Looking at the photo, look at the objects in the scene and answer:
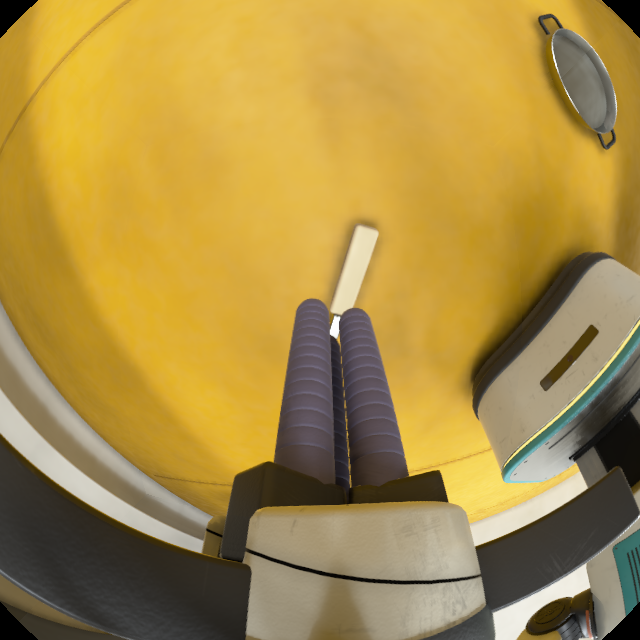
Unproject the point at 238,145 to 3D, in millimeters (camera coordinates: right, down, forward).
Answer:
(-116, -249, 296)

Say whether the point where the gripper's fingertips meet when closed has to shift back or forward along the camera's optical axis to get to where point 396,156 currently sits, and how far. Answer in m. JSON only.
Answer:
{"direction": "forward", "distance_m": 0.161}

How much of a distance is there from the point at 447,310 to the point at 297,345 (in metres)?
0.419

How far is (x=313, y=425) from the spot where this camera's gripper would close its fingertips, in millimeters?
80

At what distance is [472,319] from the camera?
0.445 meters

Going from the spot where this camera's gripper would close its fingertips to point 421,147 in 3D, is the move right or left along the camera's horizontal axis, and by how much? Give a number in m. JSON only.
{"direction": "right", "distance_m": 0.140}

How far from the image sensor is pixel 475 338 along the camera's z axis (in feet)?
1.542

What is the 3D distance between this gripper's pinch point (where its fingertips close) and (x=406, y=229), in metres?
0.290

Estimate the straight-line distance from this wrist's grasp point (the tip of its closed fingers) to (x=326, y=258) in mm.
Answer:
268

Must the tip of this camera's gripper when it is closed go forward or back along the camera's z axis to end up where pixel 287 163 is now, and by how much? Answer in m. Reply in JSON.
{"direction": "forward", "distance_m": 0.172}

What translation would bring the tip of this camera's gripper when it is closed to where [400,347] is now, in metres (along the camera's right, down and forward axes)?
(0.151, 0.053, 0.342)

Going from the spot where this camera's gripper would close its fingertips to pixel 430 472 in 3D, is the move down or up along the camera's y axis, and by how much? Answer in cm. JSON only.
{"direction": "down", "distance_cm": 3.8}

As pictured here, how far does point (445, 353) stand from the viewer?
491 mm

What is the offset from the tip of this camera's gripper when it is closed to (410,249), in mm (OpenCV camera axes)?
(137, -112, 237)

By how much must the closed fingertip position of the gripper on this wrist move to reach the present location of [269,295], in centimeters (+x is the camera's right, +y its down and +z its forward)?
(-9.1, -4.2, 28.7)

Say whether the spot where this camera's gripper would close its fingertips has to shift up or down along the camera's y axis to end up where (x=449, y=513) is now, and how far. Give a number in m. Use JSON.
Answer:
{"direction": "down", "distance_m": 0.035}

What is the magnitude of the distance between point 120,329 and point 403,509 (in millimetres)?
655

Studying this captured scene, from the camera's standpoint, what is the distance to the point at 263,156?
0.307 m

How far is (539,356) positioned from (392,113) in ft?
1.508

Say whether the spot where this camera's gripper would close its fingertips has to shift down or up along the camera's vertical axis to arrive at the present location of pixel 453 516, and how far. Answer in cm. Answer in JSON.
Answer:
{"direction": "down", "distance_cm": 3.6}
